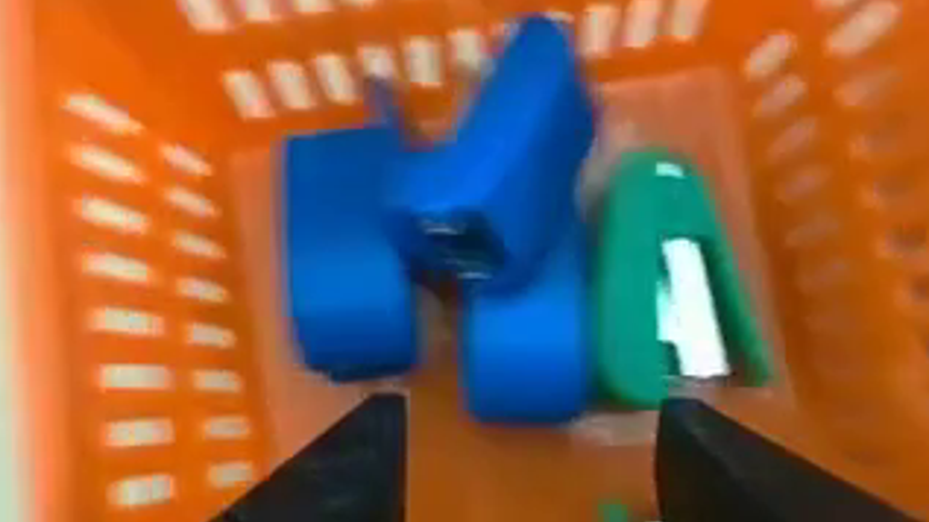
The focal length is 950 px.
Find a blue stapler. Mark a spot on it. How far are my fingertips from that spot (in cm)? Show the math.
Where the fingertips would meet: at (544, 445), depth ≈ 10.9 cm
Blue stapler: at (479, 192), depth ≈ 12.2 cm
Forward = object depth − fingertip depth = 12.2 − 10.9 = 1.3 cm
Right of the fingertips ≈ -0.7 cm
Down from the fingertips ≈ -3.0 cm
Total distance = √(forward² + right² + down²) = √(1.3² + (-0.7)² + (-3.0)²) = 3.3 cm
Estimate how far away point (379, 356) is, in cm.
14.1
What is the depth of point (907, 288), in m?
0.12
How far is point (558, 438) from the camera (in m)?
0.15
